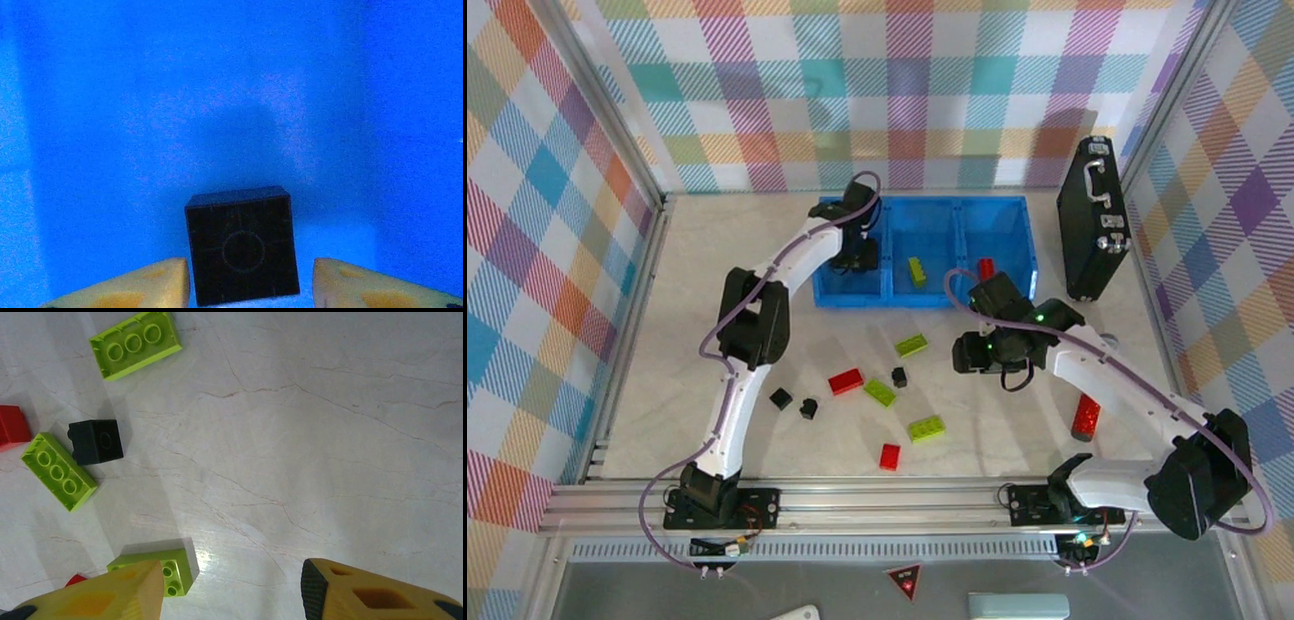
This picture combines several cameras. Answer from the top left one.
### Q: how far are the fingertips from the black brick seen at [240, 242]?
1.0 cm

